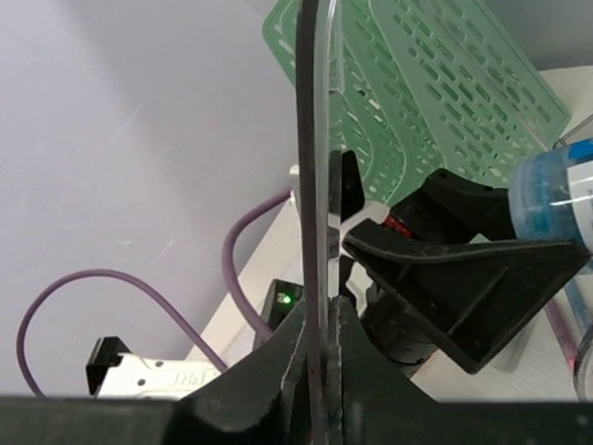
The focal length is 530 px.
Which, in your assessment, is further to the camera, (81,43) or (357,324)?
(81,43)

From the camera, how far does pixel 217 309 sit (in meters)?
1.052

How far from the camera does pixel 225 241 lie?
1.030 m

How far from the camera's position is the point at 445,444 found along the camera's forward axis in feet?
0.100

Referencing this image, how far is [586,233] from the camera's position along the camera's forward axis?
8.66 inches

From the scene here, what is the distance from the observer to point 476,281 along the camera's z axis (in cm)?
25.4

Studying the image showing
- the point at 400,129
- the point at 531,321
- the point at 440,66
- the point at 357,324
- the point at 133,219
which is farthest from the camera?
the point at 133,219

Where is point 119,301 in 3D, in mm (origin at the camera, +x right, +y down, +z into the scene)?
(-326, 148, 1005)

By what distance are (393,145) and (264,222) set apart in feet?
1.391

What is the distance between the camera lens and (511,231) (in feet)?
1.029

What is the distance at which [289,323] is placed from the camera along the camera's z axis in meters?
0.118

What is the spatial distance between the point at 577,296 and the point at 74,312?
0.843 metres

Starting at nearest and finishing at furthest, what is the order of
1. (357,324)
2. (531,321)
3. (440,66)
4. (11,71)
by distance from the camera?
(357,324) < (531,321) < (440,66) < (11,71)

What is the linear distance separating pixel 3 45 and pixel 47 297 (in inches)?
16.29

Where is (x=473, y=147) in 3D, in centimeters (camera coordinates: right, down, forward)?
(18.6, -7.9, 53.8)

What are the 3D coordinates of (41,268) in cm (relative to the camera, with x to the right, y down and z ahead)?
(-43.5, 8.0, 94.3)

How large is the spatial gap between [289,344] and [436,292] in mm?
183

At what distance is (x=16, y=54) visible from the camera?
88.1 centimetres

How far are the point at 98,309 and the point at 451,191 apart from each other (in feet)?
2.697

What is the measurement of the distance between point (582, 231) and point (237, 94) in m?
0.881

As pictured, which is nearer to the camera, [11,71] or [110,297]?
[11,71]

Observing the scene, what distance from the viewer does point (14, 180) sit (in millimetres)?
905
